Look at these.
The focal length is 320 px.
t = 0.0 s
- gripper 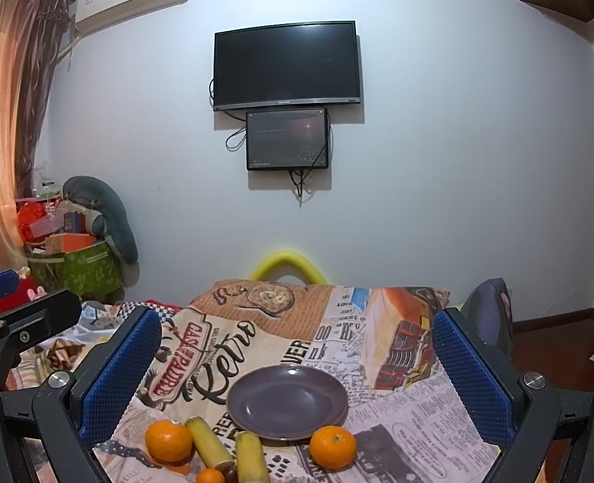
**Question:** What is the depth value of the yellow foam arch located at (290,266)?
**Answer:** roughly 5 ft

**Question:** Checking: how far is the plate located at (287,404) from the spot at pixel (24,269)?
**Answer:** roughly 4 ft

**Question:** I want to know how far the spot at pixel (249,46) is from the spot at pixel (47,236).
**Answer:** roughly 5 ft

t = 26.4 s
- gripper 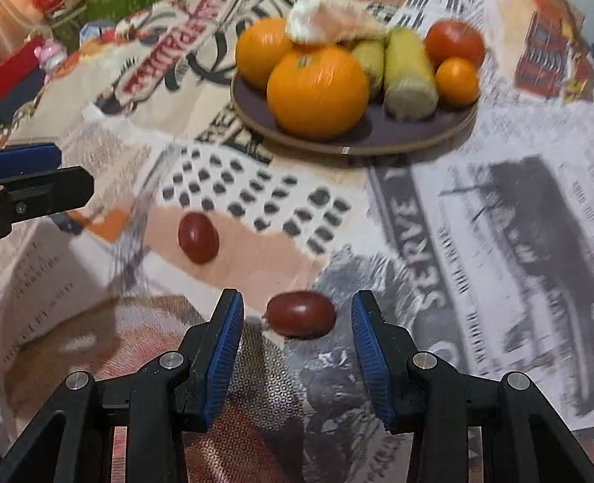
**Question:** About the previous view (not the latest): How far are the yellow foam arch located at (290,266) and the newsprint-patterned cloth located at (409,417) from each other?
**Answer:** roughly 4 ft

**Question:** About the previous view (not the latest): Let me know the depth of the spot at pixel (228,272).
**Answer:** roughly 6 ft

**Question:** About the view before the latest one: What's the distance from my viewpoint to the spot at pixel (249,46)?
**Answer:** roughly 5 ft

